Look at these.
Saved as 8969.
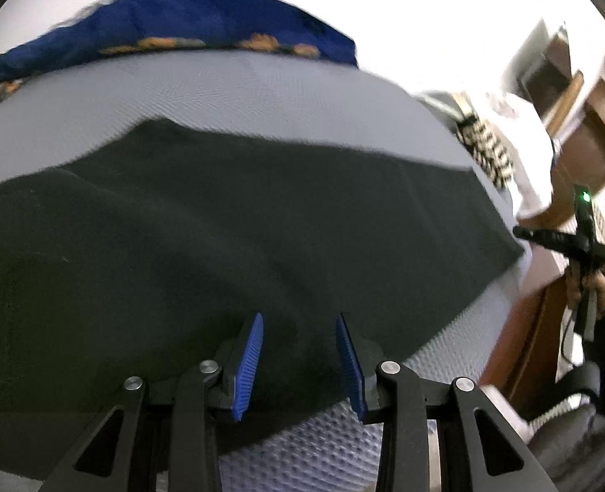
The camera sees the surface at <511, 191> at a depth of 70.4 centimetres.
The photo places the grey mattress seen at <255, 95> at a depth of 27.3 centimetres.
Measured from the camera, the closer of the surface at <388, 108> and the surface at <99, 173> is the surface at <99, 173>.
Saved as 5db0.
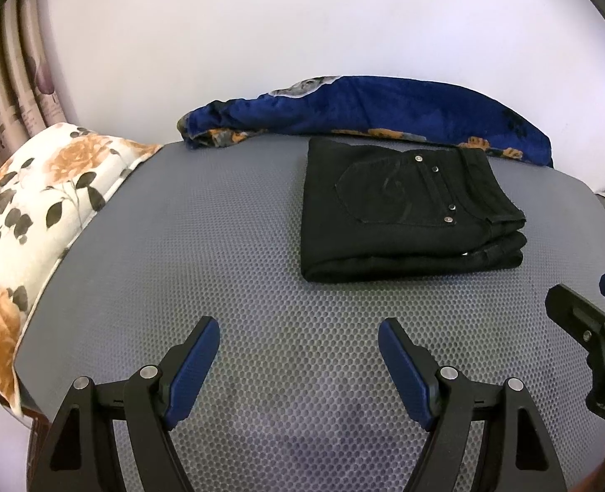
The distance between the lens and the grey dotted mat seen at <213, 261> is 27.2 centimetres.
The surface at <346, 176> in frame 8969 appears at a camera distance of 24.1 centimetres.
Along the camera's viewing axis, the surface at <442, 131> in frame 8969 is 51.2 centimetres out.
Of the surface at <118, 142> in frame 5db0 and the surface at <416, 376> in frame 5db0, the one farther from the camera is the surface at <118, 142> in frame 5db0.
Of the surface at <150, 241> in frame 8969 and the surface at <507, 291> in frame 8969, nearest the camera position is the surface at <150, 241> in frame 8969.
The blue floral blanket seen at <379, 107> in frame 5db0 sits 37.8 centimetres from the camera.
